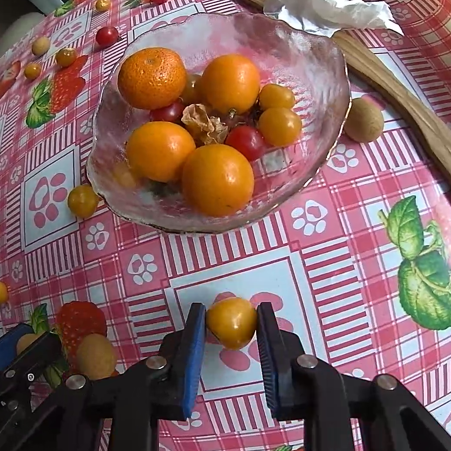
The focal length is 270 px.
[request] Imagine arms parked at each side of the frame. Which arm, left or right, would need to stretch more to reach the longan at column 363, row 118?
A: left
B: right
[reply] A: left
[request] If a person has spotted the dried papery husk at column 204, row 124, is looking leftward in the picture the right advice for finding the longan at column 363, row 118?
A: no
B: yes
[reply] A: no
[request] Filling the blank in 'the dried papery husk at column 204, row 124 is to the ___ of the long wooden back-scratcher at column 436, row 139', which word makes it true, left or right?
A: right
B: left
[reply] B: left
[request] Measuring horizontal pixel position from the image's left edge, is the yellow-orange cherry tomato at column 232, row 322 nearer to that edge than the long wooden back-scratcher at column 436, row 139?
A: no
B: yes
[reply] B: yes
